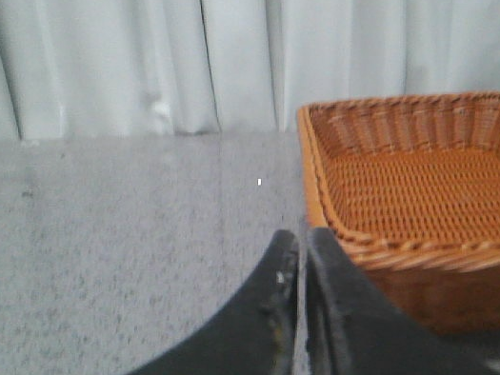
Compute the distance from the fingertips to the brown basket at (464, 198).
1) 8.8 in
2) 17.3 in
3) 12.3 in
Answer: 3) 12.3 in
